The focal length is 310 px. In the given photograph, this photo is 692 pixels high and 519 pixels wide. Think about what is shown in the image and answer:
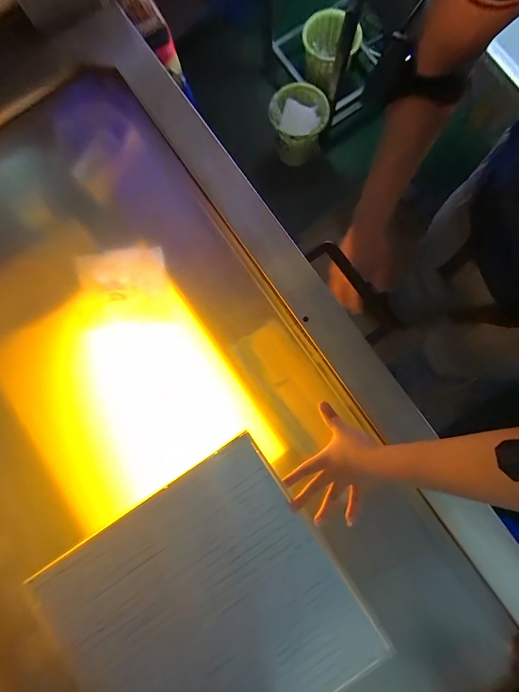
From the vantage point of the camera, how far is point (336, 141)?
4.924ft

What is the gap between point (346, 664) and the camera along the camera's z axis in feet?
1.52

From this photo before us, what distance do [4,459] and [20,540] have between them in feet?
0.51

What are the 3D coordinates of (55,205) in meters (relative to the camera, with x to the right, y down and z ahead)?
(-0.443, -0.304, 0.664)

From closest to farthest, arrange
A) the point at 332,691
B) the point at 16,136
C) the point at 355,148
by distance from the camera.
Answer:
the point at 332,691, the point at 16,136, the point at 355,148

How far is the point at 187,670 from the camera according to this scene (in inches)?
18.65

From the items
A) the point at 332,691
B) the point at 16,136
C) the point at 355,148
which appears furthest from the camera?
the point at 355,148

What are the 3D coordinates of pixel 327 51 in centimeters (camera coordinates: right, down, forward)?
(31.5, -136.6, 142.2)

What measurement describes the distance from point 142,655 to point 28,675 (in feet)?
0.59

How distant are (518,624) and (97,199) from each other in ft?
3.66

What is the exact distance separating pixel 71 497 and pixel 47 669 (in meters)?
0.26

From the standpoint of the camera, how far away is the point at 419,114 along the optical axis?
0.41 metres

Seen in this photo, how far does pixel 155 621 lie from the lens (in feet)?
1.60

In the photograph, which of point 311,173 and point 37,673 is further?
point 311,173

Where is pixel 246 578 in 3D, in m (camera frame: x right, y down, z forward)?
(-0.021, 0.373, 0.492)

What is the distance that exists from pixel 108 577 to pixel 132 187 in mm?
777

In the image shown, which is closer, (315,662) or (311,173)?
(315,662)

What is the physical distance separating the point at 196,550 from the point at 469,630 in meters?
0.48

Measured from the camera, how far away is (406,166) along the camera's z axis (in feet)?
1.49

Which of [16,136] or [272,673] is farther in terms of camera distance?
[16,136]

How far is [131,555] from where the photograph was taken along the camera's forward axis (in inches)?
19.49

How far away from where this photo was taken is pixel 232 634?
480 millimetres

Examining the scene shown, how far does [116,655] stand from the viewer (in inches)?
18.85
